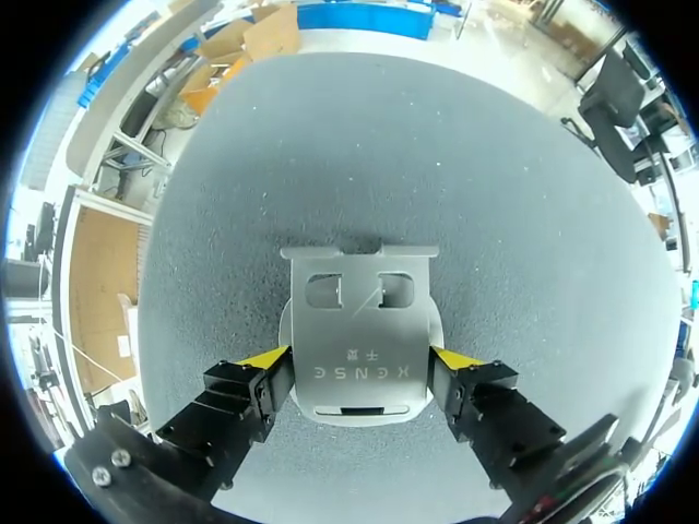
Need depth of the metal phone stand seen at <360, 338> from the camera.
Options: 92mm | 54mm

92mm

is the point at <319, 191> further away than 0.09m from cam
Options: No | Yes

Yes

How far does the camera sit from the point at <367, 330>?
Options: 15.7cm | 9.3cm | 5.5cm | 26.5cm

9.3cm

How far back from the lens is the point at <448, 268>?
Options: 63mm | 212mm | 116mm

116mm

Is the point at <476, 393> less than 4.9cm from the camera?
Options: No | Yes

No

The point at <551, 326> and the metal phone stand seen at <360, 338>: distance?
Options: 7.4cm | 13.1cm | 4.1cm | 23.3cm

13.1cm

